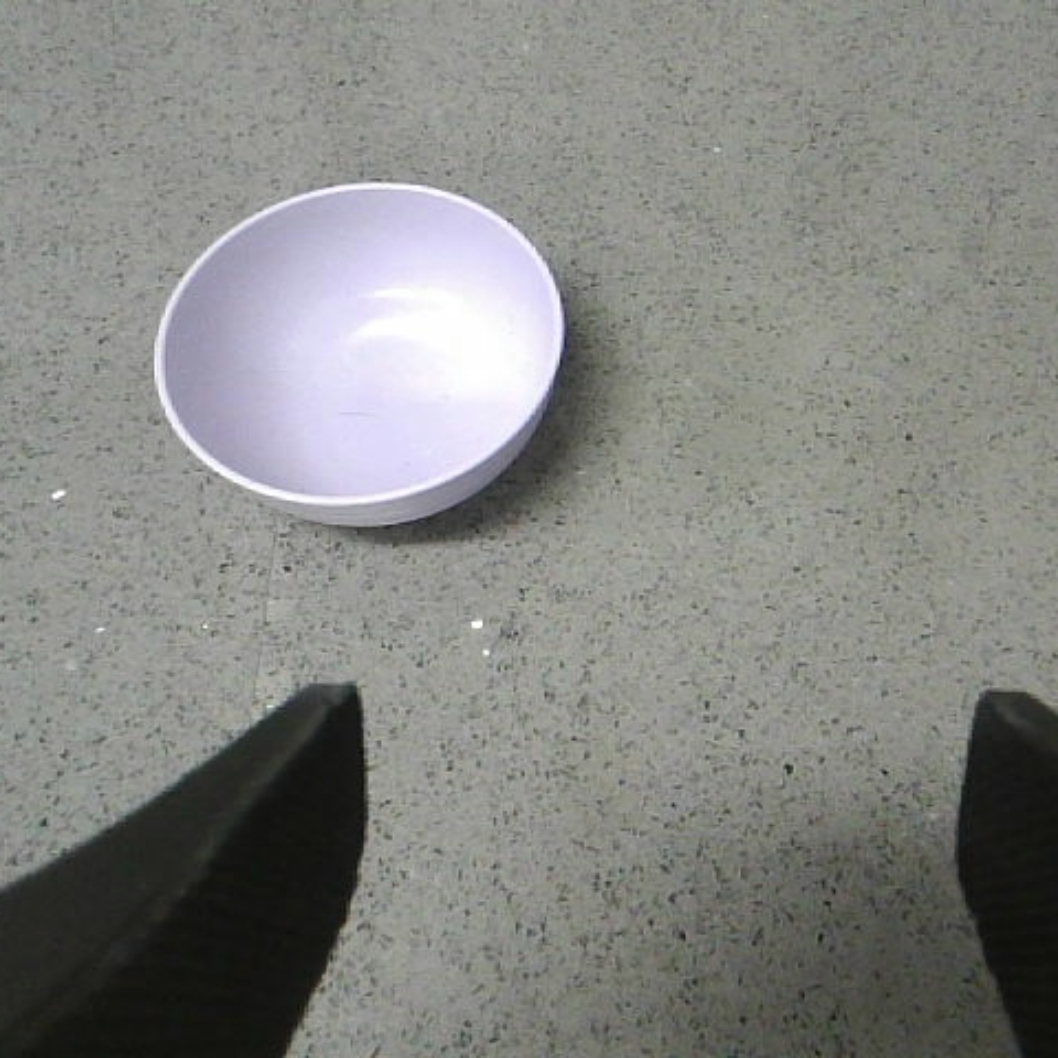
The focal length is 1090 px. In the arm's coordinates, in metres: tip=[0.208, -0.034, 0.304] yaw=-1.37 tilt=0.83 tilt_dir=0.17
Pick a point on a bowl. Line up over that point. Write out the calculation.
Bowl: at (358, 351)
Spot straight below the gripper: (623, 937)
Gap right in the picture ≈ -0.106 m
Gap up in the picture ≈ 0.206 m
Picture right, in the arm's axes = (cos(yaw), sin(yaw)) = (cos(-1.37), sin(-1.37)) = (0.199, -0.980)
Picture up, in the arm's axes = (-sin(yaw), cos(yaw)) = (0.980, 0.199)
Move = gap right * picture right + gap up * picture up = -0.106 * (0.199, -0.980) + 0.206 * (0.980, 0.199) = (0.181, 0.145) m
New position = tip + move = (0.208, -0.034) + (0.181, 0.145) = (0.389, 0.111) m
Length of the move = sqrt(0.181^2 + 0.145^2) = 0.232 m
Lined up before the move (within 0.02 m)? 0.232 >= 0.02, so no
